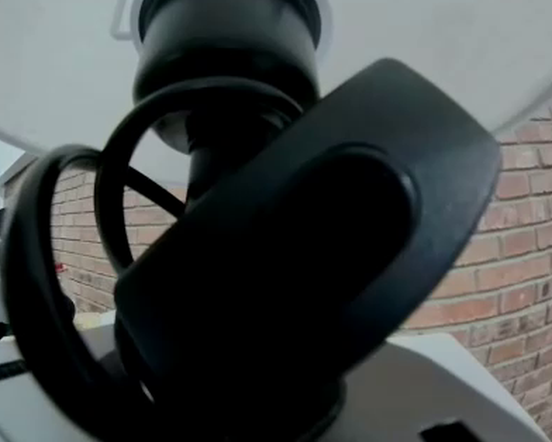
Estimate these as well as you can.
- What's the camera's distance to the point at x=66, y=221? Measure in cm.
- approx. 68.6 cm
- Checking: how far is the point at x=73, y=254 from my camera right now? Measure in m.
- approx. 0.658 m
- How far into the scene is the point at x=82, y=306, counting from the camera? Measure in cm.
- approx. 63.3 cm
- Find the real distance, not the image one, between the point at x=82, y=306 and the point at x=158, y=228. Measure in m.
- approx. 0.581 m
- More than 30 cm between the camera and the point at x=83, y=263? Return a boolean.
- true
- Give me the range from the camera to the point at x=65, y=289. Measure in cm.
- approx. 67.6 cm
